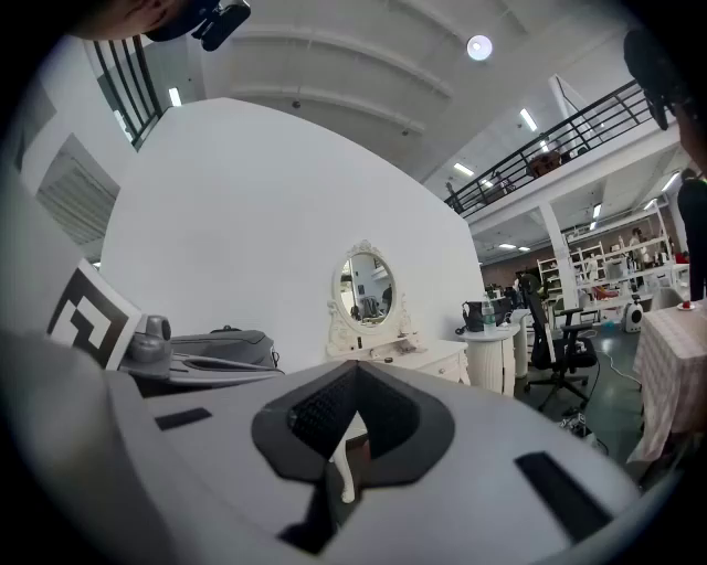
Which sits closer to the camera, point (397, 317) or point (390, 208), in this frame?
point (397, 317)
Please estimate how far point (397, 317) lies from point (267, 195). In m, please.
1.29 meters
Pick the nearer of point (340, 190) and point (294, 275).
point (294, 275)
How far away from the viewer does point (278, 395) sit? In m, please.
0.06 meters
